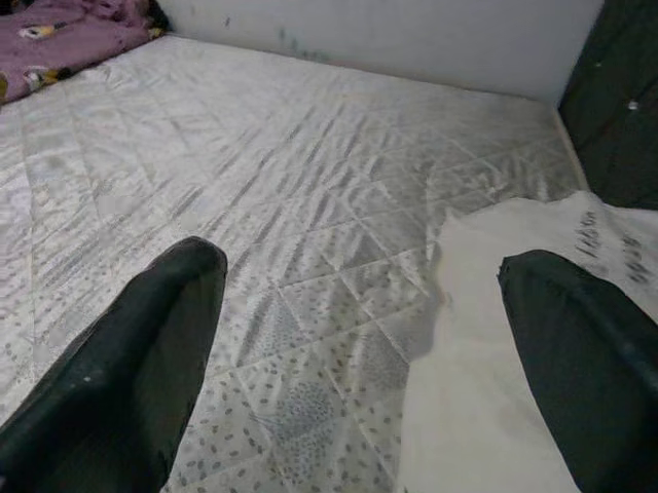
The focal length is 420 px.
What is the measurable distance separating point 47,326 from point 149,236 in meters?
0.190

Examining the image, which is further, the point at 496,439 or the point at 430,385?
the point at 430,385

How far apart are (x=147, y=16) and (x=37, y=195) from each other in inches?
34.72

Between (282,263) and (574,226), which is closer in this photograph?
(574,226)

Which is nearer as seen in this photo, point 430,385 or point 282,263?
point 430,385

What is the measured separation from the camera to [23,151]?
81.5 centimetres

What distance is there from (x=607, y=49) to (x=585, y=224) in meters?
0.694

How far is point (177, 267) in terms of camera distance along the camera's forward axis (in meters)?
0.079

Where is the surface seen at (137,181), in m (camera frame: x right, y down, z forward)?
(-0.354, -0.111, 0.765)

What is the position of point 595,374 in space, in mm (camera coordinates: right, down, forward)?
(44, 22, 70)

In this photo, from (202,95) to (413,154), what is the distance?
0.563 m

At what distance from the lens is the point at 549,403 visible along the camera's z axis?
0.083m

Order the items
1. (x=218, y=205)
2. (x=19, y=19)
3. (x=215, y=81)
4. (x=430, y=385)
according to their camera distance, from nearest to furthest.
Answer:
(x=430, y=385)
(x=218, y=205)
(x=215, y=81)
(x=19, y=19)

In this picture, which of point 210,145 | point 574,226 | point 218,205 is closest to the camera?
point 574,226

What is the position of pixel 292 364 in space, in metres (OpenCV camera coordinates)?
(-0.046, 0.149, 0.510)

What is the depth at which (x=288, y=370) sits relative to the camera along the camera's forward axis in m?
0.504

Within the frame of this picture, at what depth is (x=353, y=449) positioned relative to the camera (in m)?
0.443

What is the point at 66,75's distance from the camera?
3.577ft

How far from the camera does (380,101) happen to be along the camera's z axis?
1.131 m

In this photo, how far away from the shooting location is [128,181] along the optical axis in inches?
30.04

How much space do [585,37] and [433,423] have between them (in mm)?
1161

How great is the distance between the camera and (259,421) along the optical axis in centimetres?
45.4

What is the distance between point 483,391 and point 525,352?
0.976ft
